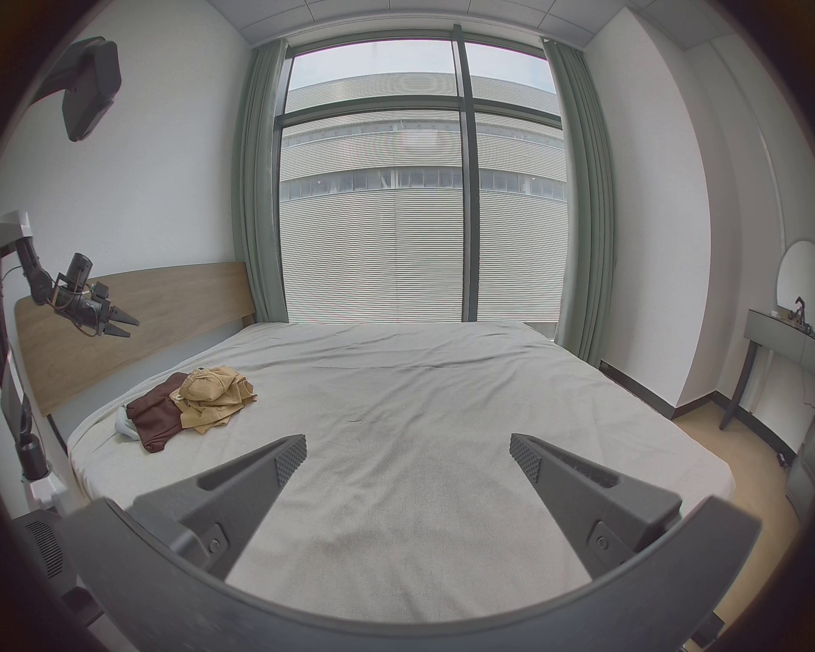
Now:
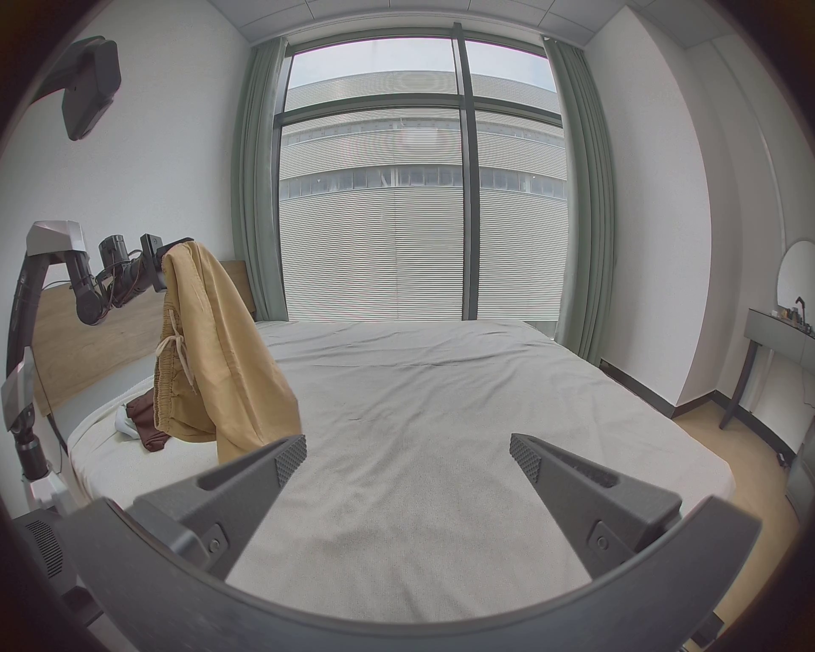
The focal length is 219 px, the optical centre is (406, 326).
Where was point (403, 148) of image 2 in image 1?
[402, 149]
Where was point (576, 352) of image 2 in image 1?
[576, 353]
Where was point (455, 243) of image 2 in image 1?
[455, 244]
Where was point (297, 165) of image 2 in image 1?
[298, 166]
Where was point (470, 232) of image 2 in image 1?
[470, 234]
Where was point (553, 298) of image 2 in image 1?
[553, 299]
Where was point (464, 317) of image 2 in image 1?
[464, 319]
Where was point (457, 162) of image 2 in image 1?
[457, 163]
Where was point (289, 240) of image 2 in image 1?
[290, 240]
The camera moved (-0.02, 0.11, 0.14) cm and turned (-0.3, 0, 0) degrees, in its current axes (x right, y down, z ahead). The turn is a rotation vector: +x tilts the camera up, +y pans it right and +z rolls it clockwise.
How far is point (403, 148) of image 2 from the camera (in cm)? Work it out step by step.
In image 1: (402, 149)
Lens distortion: too large to triangulate
Estimated depth ≈ 131.6 cm
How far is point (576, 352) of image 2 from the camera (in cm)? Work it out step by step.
In image 1: (576, 353)
Lens distortion: too large to triangulate
Estimated depth ≈ 141.3 cm
